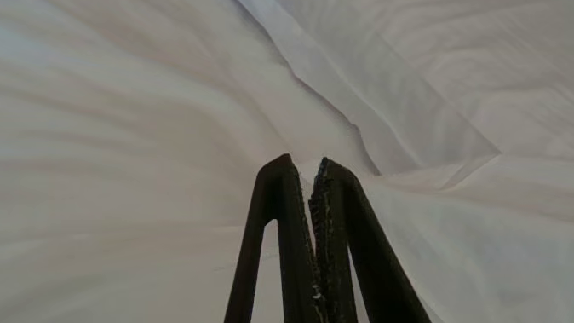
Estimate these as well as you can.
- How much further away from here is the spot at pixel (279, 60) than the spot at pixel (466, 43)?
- Taking the spot at pixel (466, 43) as the reference, the spot at pixel (279, 60) is farther away by 8.4 cm.
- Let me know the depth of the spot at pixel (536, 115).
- From where the picture was taken, the spot at pixel (536, 115) is about 47.2 cm away.
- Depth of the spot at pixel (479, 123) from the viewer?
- The spot at pixel (479, 123) appears at a camera distance of 45.9 cm.
